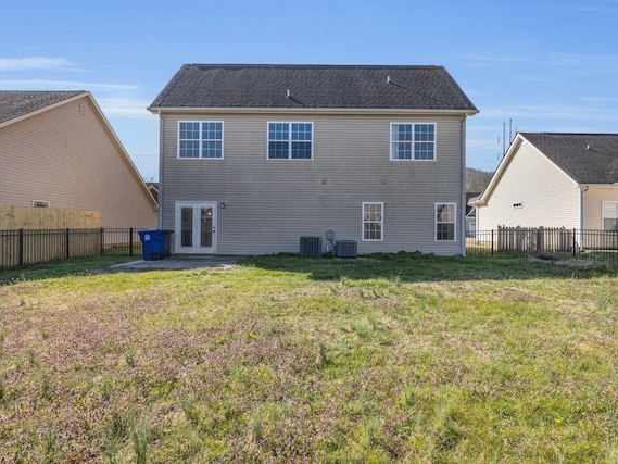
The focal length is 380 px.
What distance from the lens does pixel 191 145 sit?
50.8 feet

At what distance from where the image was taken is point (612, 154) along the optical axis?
846 inches

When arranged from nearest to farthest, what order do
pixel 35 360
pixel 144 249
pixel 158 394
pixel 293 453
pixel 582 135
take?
1. pixel 293 453
2. pixel 158 394
3. pixel 35 360
4. pixel 144 249
5. pixel 582 135

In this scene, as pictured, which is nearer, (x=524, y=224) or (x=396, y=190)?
(x=396, y=190)

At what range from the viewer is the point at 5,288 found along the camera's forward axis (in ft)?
27.2

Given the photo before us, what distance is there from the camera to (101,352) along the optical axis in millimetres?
4476

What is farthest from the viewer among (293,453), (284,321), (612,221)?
(612,221)

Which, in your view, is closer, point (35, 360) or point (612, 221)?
point (35, 360)

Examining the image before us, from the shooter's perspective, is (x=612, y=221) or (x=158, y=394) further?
(x=612, y=221)

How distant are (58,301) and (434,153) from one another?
1365 centimetres

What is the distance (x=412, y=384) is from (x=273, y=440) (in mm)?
1509

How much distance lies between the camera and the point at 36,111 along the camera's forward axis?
16.0 m

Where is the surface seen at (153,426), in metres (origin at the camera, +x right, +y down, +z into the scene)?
(-1.24, 1.55, 3.02)

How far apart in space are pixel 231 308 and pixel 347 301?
2.05 m

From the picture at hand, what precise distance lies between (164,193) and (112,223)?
8.73m

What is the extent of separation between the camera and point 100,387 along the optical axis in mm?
3624

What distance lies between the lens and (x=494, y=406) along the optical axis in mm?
3300

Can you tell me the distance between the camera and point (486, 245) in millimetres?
25480

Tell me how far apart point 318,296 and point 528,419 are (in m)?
4.48

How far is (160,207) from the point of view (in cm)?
1530

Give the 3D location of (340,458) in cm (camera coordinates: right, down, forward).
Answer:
(22, 160, 267)

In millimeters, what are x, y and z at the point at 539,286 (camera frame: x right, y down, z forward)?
(5234, 1233, 8572)

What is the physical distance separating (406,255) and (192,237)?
28.3ft
